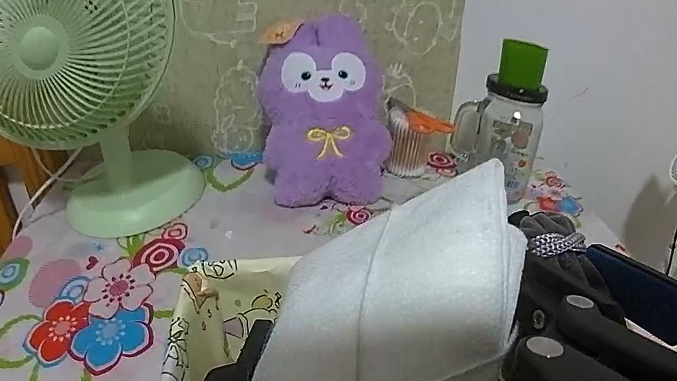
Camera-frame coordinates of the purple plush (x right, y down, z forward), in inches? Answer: (-0.8, -3.1, 16.6)
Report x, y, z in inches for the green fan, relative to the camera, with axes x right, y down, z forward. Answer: (-8.3, -6.0, 9.0)
